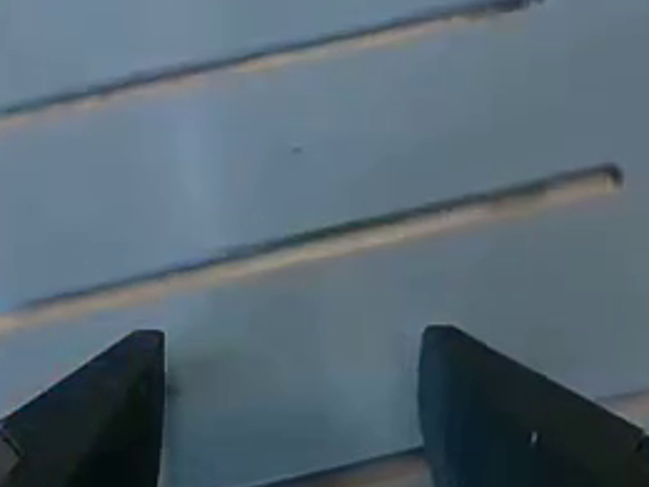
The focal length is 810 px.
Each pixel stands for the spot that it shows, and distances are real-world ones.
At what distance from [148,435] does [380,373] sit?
4.2 cm

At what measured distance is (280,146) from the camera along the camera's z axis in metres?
0.130

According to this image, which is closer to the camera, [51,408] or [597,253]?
[51,408]

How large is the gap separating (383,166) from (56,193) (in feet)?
0.171

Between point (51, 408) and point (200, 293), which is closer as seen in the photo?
point (51, 408)

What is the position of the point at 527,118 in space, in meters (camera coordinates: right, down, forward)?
(0.032, -0.020, 0.135)

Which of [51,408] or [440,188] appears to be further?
[440,188]

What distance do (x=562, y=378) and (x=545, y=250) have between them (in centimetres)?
1.9

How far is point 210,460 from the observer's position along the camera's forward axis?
0.376ft

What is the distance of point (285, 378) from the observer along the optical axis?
0.119 meters

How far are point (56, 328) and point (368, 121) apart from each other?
5.9cm

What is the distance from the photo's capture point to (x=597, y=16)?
0.141m

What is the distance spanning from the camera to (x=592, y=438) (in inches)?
3.07

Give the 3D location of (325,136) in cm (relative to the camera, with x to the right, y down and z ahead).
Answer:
(0.0, -1.7, 13.1)

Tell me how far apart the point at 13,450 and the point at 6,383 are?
0.166ft

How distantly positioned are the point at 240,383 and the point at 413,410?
25 millimetres

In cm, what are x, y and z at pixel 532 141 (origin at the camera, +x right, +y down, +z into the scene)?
(3.2, -1.6, 13.4)

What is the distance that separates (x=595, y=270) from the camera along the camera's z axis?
128 mm

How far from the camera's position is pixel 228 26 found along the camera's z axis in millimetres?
135

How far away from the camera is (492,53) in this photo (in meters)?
0.137

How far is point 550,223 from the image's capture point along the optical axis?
0.426ft
